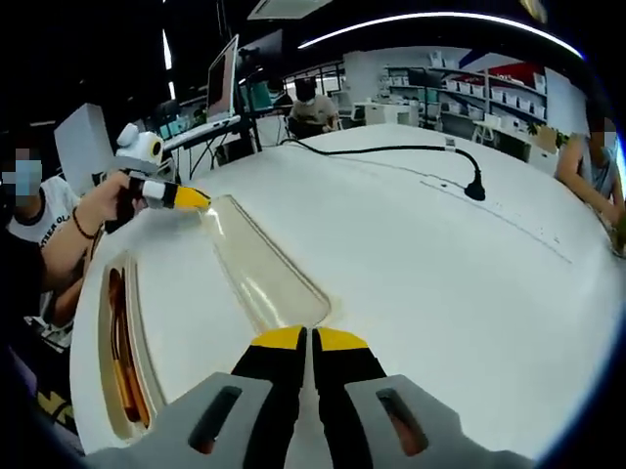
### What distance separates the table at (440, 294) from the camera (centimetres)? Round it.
13 cm

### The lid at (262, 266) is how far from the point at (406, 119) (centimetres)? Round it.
376 cm

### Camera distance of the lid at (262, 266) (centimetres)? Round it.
18 cm

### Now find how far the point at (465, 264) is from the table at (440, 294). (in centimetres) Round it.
5 cm

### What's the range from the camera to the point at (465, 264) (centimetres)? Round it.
15 cm

